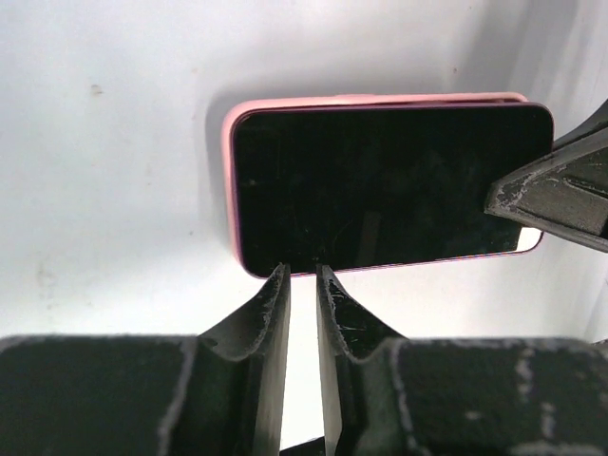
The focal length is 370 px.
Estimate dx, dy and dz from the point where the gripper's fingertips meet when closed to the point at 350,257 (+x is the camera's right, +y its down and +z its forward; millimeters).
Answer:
(23, -3, 24)

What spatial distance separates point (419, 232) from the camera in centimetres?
17.6

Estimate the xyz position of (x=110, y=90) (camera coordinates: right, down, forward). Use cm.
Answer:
(-6.9, -4.8, 13.2)

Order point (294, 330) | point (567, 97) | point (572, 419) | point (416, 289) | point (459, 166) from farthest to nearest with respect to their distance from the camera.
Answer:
1. point (567, 97)
2. point (416, 289)
3. point (294, 330)
4. point (459, 166)
5. point (572, 419)

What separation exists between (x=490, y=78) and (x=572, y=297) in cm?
26.0

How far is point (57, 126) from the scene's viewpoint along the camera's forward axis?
0.127m

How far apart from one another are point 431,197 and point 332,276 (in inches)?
2.84

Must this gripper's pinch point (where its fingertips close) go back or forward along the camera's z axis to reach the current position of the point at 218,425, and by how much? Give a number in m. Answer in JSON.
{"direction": "back", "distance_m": 0.104}

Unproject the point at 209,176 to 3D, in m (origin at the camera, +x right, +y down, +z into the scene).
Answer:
(-0.040, -0.021, 0.156)

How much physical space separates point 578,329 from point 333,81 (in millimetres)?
395

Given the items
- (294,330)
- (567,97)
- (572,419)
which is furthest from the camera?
(567,97)

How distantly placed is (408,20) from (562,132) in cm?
17.1

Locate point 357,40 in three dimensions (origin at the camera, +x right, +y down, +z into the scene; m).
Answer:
(0.025, -0.086, 0.173)

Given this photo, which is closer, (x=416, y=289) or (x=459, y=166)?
(x=459, y=166)

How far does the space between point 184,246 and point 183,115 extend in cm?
5.4

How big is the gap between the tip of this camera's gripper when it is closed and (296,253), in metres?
0.017

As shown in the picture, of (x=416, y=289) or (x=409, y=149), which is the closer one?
(x=409, y=149)

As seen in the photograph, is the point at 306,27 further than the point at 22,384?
Yes

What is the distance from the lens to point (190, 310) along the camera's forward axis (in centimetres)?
16.7

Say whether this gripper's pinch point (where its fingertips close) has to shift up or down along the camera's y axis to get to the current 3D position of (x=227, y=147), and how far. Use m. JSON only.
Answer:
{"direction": "up", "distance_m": 0.050}

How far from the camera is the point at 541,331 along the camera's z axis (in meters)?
0.347

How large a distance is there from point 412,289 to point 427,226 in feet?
0.243

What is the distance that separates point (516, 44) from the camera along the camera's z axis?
0.224 metres

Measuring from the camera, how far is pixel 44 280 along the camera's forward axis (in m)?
0.137

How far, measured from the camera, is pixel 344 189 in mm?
160

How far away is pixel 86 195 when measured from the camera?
13.7 cm

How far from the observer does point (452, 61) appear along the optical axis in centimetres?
20.3
